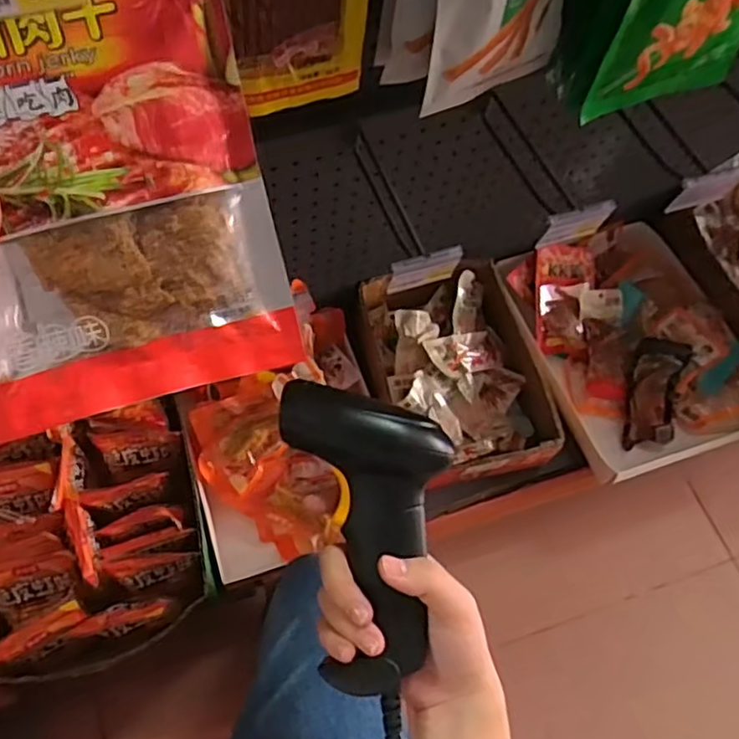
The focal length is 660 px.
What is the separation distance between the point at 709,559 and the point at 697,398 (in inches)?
10.80

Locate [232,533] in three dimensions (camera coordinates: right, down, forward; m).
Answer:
(-0.187, 0.217, 0.860)

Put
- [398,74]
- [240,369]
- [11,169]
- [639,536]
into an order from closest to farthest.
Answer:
[11,169], [240,369], [398,74], [639,536]

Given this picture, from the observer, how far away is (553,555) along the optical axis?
107.1cm

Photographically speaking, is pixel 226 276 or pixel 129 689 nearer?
pixel 226 276

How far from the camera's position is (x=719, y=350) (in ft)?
3.14

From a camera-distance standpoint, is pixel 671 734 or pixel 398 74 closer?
pixel 398 74

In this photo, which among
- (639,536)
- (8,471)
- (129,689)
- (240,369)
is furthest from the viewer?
(639,536)

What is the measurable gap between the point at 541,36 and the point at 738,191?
2.162 ft

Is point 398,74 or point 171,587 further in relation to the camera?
point 171,587

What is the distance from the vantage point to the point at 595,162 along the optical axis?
2.952ft

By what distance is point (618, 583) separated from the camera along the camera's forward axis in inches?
42.47

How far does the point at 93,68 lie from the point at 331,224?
517mm

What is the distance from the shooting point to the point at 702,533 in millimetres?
1078

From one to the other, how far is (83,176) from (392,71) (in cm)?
33.0

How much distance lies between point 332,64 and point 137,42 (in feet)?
0.86

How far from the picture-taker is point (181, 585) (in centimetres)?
75.3

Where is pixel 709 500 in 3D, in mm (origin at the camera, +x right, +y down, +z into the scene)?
(509, 201, 1070)

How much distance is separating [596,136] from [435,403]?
391mm

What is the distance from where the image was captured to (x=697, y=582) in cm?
107.8

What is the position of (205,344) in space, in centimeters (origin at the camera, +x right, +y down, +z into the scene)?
(-8.5, -1.3, 32.8)

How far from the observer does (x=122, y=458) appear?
0.79 m

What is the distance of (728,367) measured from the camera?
3.212ft
